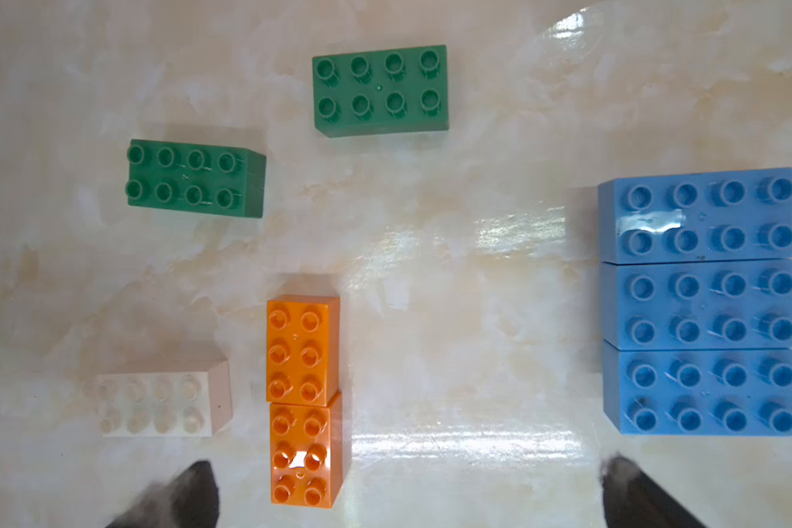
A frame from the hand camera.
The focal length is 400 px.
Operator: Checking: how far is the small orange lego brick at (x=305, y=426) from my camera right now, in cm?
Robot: Around 19.4 centimetres.
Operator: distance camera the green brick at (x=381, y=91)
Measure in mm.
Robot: It's 190 millimetres away.
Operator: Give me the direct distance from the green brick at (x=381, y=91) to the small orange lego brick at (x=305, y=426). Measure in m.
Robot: 0.154 metres or so.
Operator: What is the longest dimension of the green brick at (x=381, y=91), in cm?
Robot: Around 6.3 centimetres long.
